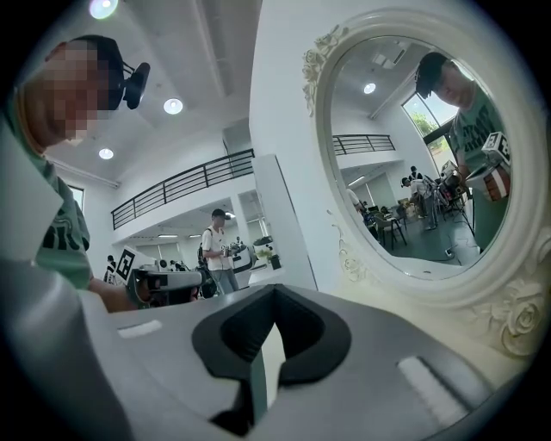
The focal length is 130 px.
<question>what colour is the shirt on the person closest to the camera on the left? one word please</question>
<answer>green</answer>
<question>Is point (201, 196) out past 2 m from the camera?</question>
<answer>Yes.</answer>
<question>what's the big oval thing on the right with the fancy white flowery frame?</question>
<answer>it's a mirror.</answer>
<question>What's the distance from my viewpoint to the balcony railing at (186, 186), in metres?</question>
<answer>3.29</answer>
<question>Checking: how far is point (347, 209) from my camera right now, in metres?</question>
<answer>0.41</answer>
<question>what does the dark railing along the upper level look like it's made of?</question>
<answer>it looks like it's made of metal.</answer>
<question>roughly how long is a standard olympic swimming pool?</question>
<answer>50 metres</answer>
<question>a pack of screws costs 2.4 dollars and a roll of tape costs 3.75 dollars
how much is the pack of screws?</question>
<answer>2.4 dollars</answer>
